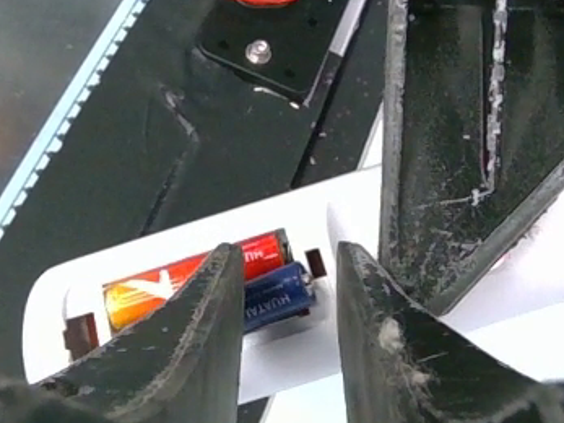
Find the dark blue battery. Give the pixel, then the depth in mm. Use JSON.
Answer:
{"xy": [278, 298], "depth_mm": 156}

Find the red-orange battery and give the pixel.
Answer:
[179, 279]

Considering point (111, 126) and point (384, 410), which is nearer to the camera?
point (384, 410)

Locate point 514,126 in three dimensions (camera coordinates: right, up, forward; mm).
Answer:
(51, 19, 151)

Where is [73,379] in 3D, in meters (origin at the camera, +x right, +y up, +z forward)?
(-0.023, -0.018, 0.078)

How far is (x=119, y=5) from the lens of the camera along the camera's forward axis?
0.40 meters

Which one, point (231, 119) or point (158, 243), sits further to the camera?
point (231, 119)

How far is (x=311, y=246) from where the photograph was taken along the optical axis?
165 mm

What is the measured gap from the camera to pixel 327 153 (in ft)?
1.31

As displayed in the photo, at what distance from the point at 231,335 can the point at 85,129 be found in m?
0.27

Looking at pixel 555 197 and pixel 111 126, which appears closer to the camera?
pixel 555 197

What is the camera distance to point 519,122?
15.1 cm

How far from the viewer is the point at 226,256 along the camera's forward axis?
0.436ft

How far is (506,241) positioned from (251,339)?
0.199ft

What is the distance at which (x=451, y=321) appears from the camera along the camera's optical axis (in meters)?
0.16

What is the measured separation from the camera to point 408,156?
0.15m

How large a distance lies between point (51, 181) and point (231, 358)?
0.26 m

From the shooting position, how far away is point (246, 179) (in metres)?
0.37

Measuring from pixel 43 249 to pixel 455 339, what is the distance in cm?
28.1
